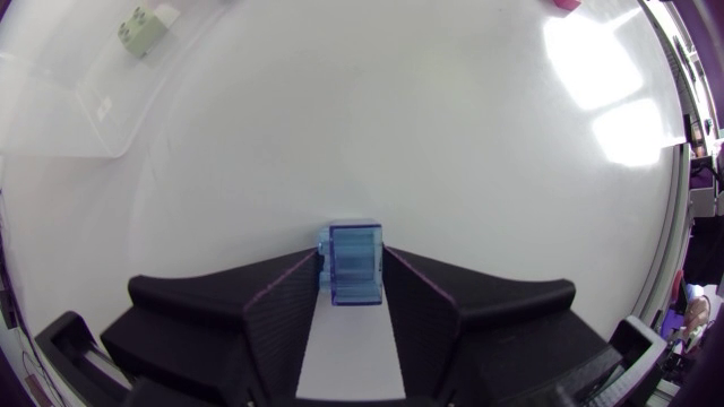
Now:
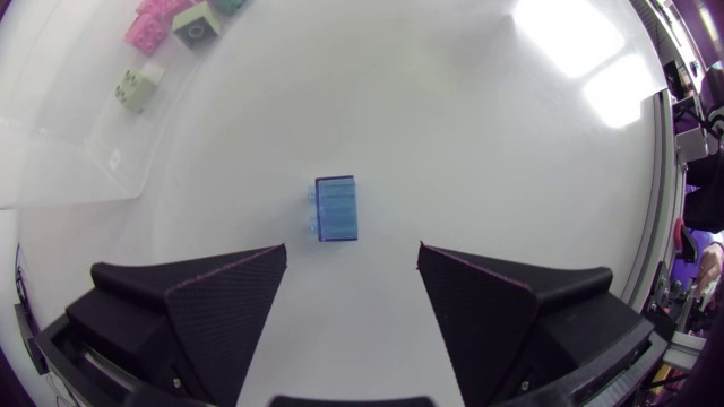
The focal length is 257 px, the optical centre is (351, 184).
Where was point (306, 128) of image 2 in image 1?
[344, 104]
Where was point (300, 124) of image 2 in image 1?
[337, 99]
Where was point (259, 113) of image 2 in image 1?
[287, 77]
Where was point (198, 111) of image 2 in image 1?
[211, 63]
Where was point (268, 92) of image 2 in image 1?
[303, 53]
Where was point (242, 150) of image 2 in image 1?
[259, 119]
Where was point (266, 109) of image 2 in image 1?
[297, 73]
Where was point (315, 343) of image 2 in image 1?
[313, 361]
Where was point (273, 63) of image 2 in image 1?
[313, 23]
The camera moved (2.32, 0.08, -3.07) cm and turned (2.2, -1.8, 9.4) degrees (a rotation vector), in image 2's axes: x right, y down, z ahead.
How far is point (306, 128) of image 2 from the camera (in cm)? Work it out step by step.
In image 1: (344, 104)
Lens distortion: small
With the camera's turn undone = (344, 104) rotated by (-2.2, 1.8, -9.4) degrees = (340, 116)
Shift in x = 340 - 306 = 34 px
Pixels from centre = 340 - 351 = -11 px
Depth = (focal length · move right - pixels from centre · move ahead) / shift = (257 · 2.32 - (-11) · (-3.07)) / 34 = (596.24 - 33.77) / 34 = 562.47 / 34 = 16.5 cm
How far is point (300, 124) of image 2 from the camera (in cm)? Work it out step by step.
In image 1: (337, 99)
Lens distortion: small
With the camera's turn undone = (337, 99) rotated by (-2.2, 1.8, -9.4) degrees = (332, 113)
Shift in x = 332 - 300 = 32 px
Pixels from centre = 332 - 351 = -19 px
Depth = (focal length · move right - pixels from centre · move ahead) / shift = (257 · 2.32 - (-19) · (-3.07)) / 32 = (596.24 - 58.33) / 32 = 537.91 / 32 = 16.8 cm
